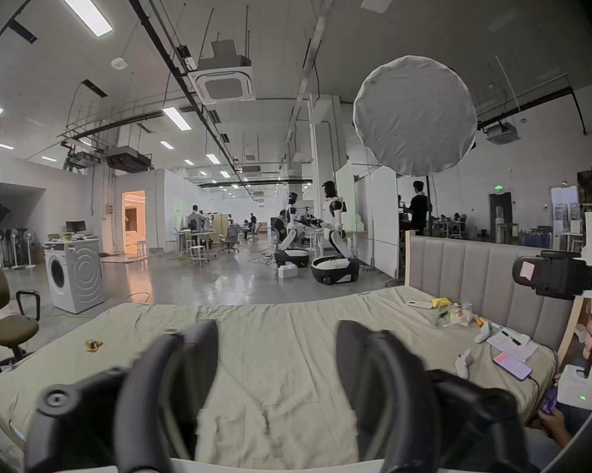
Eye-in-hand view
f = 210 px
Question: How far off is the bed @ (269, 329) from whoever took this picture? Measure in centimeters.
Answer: 90.4 cm

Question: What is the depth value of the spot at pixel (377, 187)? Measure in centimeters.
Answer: 342.3 cm

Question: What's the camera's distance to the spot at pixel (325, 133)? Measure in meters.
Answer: 6.229 m

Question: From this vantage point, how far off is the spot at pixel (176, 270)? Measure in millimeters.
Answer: 4334 mm

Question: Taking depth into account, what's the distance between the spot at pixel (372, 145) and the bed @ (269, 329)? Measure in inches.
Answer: 51.9 in

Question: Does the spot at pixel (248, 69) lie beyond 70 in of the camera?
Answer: Yes

